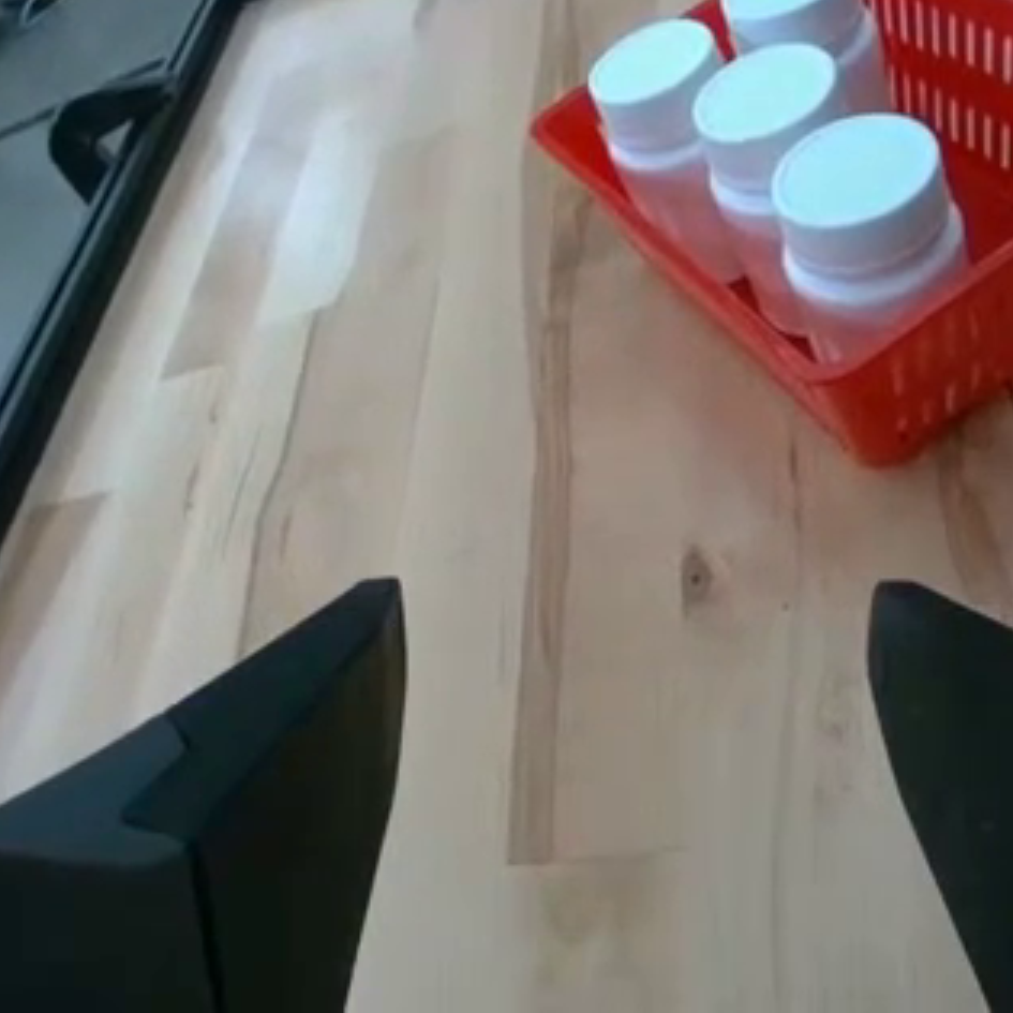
**Question:** The cap at (770, 98) wider than 0.027 m?
(A) No (B) Yes
**Answer:** B

**Question:** Tell me: right or left, which way does the cap at (770, 98) have to move to be centred across the width of the photo?
(A) right (B) left
**Answer:** B

